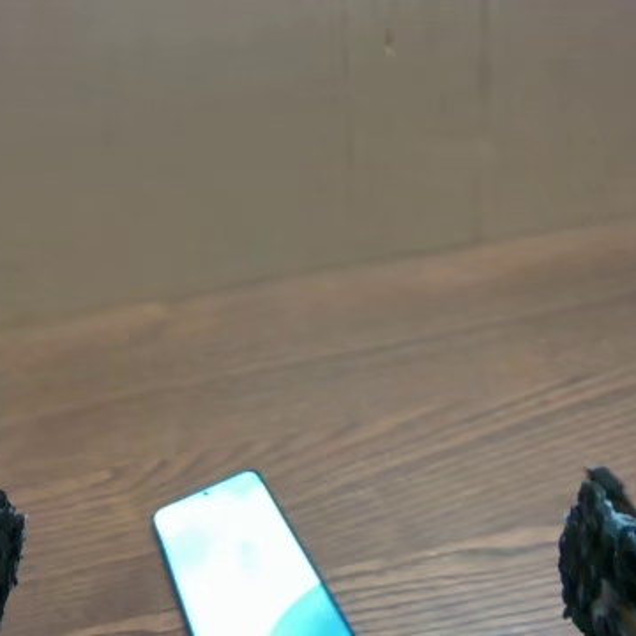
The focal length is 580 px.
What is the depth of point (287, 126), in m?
0.58
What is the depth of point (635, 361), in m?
0.46
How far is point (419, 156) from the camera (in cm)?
61.4
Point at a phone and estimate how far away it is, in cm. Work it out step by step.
Location: (241, 557)
Endpoints: (180, 605), (304, 550)
Apparent size = √((304 − 180)² + (605 − 550)²) = 136 px
Real size ≈ 7.5 cm
Distance = focal length × real size ÷ apparent size = 580 × 7.5 ÷ 136 = 32.0 cm
